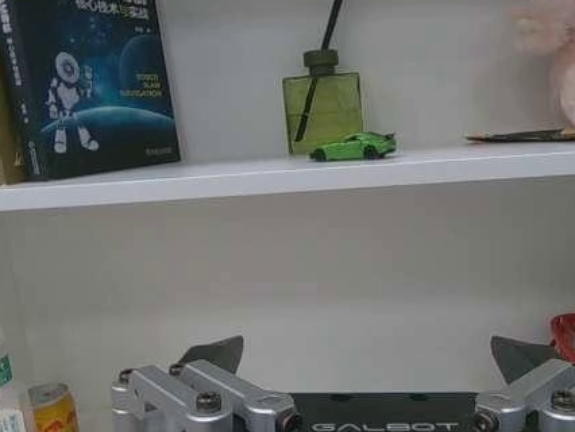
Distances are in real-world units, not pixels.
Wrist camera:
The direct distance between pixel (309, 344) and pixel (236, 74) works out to 14.3 inches.
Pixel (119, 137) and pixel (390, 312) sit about 15.5 inches from each other.
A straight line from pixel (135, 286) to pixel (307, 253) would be 9.4 inches long.
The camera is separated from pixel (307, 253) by 27.3 inches.
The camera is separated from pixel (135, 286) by 29.1 inches.
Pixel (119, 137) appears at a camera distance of 23.5 inches.
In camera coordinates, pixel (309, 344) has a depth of 28.2 inches.
